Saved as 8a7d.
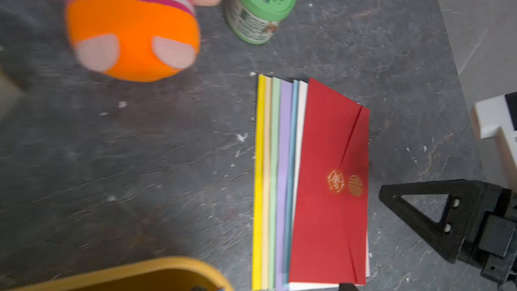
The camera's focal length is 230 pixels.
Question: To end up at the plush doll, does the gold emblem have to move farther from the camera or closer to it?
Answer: closer

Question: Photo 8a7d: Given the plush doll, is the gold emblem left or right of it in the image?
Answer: right

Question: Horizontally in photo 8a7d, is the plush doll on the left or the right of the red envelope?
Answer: left

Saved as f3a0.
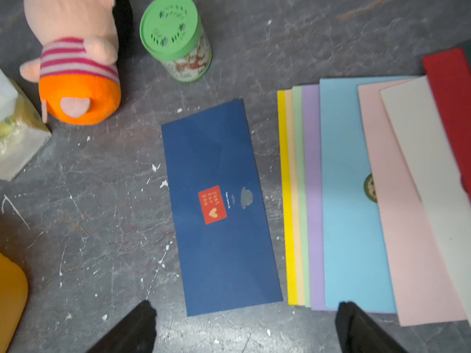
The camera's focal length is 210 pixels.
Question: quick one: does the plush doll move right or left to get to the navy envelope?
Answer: right

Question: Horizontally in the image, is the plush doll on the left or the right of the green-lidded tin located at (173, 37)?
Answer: left

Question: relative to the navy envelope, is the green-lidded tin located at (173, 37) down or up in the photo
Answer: up

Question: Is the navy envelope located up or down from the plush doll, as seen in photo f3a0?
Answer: down

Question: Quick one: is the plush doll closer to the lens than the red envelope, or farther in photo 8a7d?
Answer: closer

